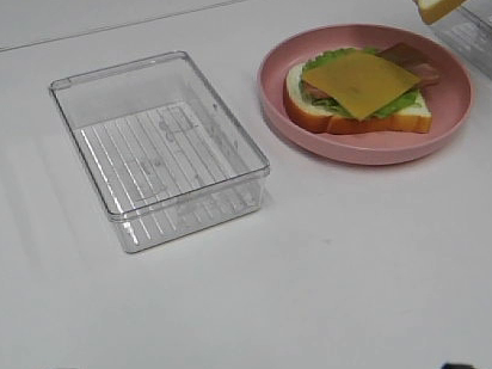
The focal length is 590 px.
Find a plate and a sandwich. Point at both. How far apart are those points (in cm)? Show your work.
Plate: at (449, 99), depth ≈ 58.6 cm
Sandwich: at (346, 91), depth ≈ 55.8 cm
Gap in the image plane ≈ 10.5 cm
Depth gap = 58.6 − 55.8 = 2.8 cm
Straight-line distance = √(gap in the image plane² + depth gap²) = √(10.5² + 2.8²) = 10.9 cm
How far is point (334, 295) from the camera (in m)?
0.446
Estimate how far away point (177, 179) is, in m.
0.526
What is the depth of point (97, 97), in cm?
56.1
